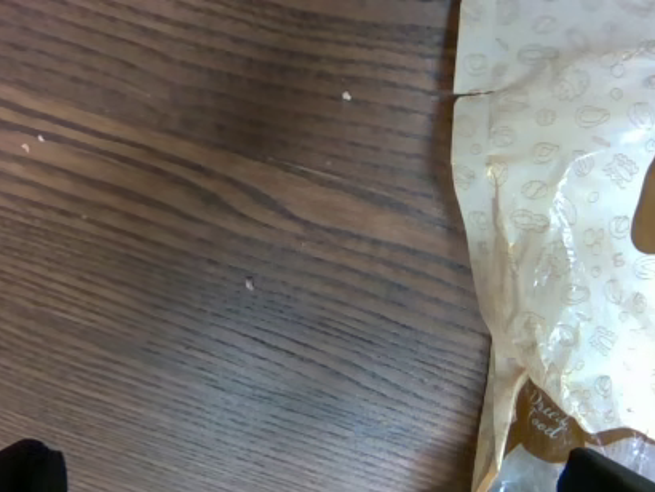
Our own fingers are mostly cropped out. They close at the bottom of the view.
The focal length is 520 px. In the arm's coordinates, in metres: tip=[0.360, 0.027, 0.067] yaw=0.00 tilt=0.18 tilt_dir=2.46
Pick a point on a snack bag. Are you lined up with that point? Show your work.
Snack bag: pixel (635, 120)
Going straight down, the gripper lands at: (333, 316)
Error right in the image ≈ 0.066 m
Error up in the image ≈ 0.062 m
Image right, in the arm's axes = (cos(yaw), sin(yaw)) = (cos(0.00), sin(0.00)) = (1.000, 0.000)
Image up, in the arm's axes = (-sin(yaw), cos(yaw)) = (0.000, 1.000)
Move = error right × image right + error up × image up = 0.066 × (1.000, 0.000) + 0.062 × (0.000, 1.000) = (0.066, 0.062) m
New position = tip + move = (0.360, 0.027) + (0.066, 0.062) = (0.426, 0.089) m
Distance to move = √(0.066² + 0.062²) = 0.091 m
Lined up (within 0.02 m)? 0.091 ≥ 0.02, so no
